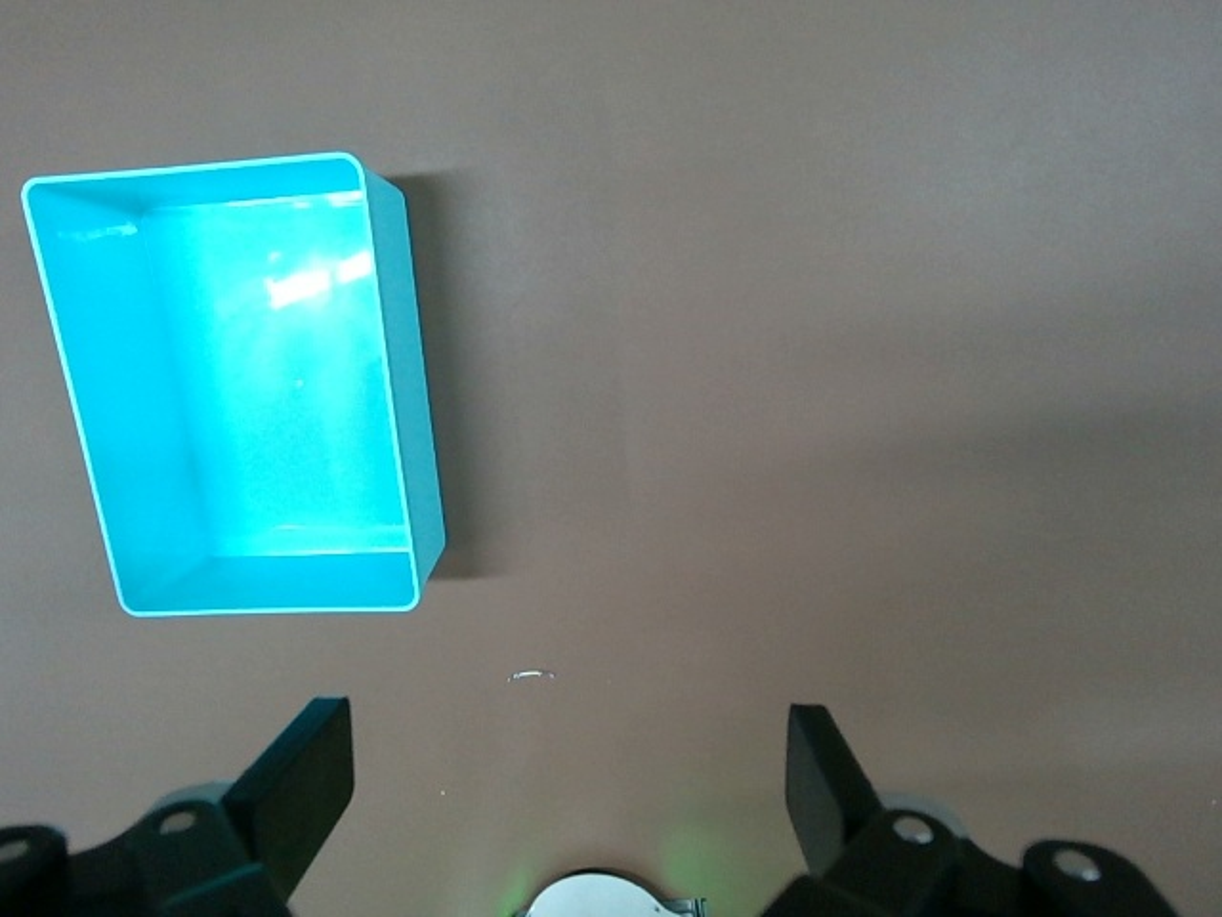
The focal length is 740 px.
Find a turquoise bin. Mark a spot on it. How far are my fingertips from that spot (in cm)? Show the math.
Where the fingertips would meet: pixel (570, 746), depth ≈ 16.4 cm
Turquoise bin: pixel (231, 300), depth ≈ 60.5 cm
Forward = object depth − fingertip depth = 60.5 − 16.4 = 44.1 cm
Right of the fingertips ≈ -30.6 cm
Down from the fingertips ≈ -19.9 cm
Distance = √(forward² + right² + down²) = √(44.1² + (-30.6)² + (-19.9)²) = 57.2 cm
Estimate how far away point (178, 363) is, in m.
0.62
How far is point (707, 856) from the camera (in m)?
0.70
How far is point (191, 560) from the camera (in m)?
0.64
